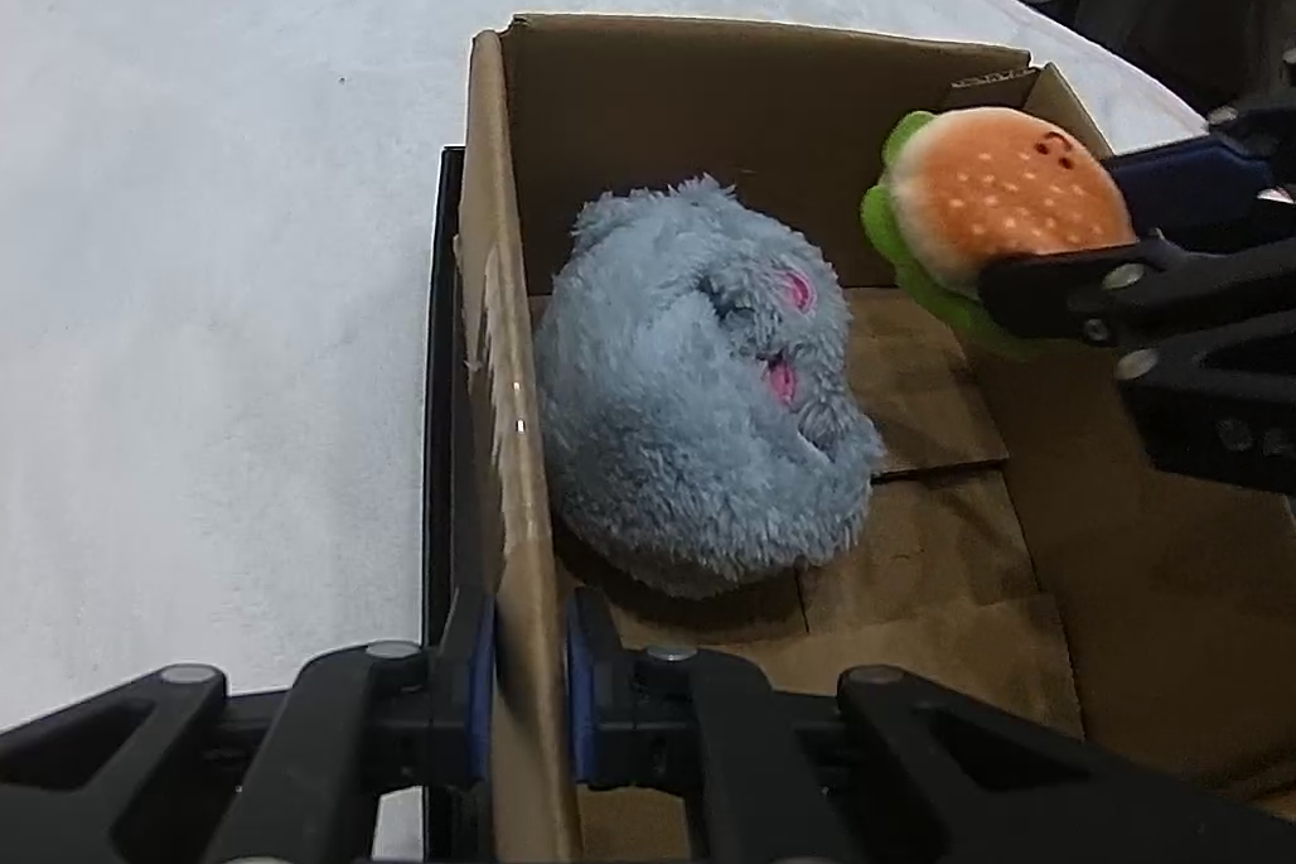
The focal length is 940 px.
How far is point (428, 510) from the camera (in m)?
0.235
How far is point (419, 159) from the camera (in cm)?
33.1
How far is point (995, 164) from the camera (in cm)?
17.3
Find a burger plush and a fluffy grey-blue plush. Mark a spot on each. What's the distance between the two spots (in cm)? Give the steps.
Burger plush: at (1000, 207), depth ≈ 16.9 cm
Fluffy grey-blue plush: at (704, 415), depth ≈ 17.9 cm
Difference in the image plane ≈ 7.4 cm
Depth difference = 17.9 - 16.9 = 1.0 cm
Total distance = sqrt(difference in the image plane^2 + depth difference^2) = sqrt(7.4^2 + 1.0^2) = 7.5 cm
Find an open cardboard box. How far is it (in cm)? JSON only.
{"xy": [1164, 592], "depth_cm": 17.4}
